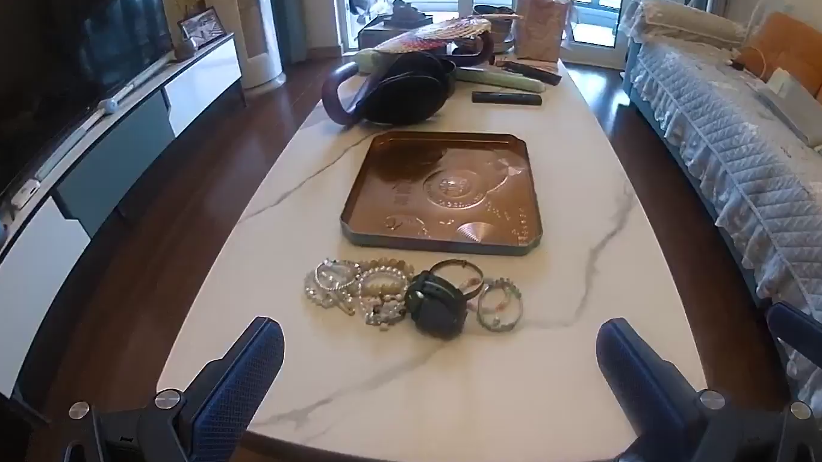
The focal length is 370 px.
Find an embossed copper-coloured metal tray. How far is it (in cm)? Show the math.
Location: (452, 192)
Opposite edges: (352, 188), (535, 195)
Apparent span = √((535 - 352)² + (195 - 188)²) = 183 px
True span ≈ 26.1 cm
Depth = focal length × true span / apparent span = 370 × 26.1 / 183 = 52.8 cm
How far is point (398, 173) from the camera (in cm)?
55.4
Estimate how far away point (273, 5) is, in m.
1.78
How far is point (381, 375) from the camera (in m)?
0.32
